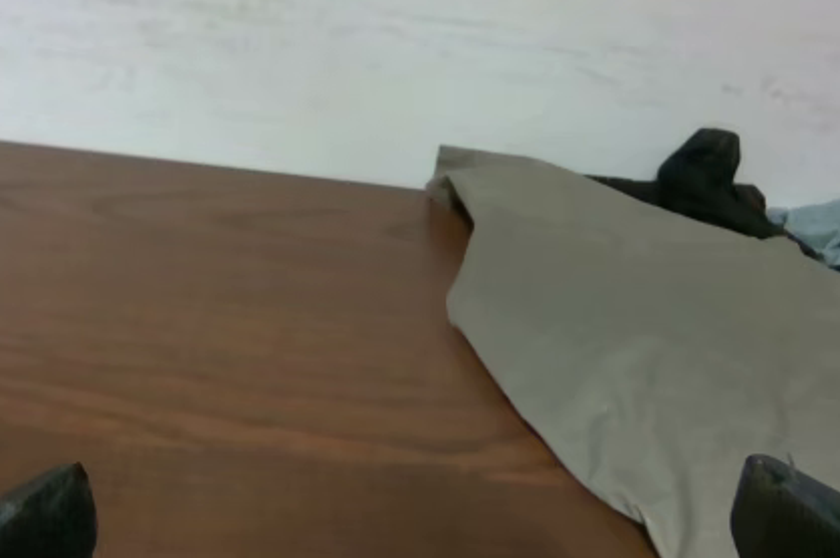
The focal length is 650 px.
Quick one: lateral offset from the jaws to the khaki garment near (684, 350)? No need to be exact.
16 centimetres right
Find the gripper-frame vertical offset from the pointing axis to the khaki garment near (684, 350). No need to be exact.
12 centimetres down
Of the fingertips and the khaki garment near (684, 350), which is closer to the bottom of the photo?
the fingertips
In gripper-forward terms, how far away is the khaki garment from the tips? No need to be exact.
around 25 centimetres
